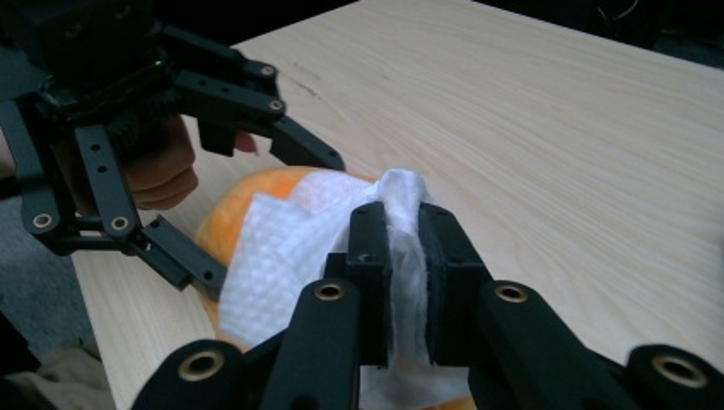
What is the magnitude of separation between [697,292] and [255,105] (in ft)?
0.901

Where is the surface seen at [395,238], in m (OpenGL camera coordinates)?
(0.008, -0.008, -0.090)

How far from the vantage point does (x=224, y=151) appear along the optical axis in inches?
8.57

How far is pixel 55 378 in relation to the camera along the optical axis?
1.084 ft

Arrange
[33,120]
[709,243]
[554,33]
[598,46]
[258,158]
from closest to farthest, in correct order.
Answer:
[33,120] → [709,243] → [258,158] → [598,46] → [554,33]

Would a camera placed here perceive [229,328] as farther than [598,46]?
No

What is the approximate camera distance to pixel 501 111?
364 millimetres

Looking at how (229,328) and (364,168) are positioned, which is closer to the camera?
(229,328)

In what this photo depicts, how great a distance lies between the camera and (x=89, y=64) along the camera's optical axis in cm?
15.4

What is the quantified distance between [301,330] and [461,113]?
345 millimetres

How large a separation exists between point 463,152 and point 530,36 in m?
0.261

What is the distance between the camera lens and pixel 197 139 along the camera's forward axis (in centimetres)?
37.1

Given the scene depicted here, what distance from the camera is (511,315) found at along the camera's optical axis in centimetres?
6.1

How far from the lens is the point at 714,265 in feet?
0.765

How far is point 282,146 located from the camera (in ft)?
0.587

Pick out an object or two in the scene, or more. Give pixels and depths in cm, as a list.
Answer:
- wipe (282, 248): 10.9 cm
- plush (222, 221): 13.9 cm

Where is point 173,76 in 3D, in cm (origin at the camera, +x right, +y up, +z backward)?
(-9.1, 6.2, -17.8)

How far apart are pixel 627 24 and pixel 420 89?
139.3 centimetres
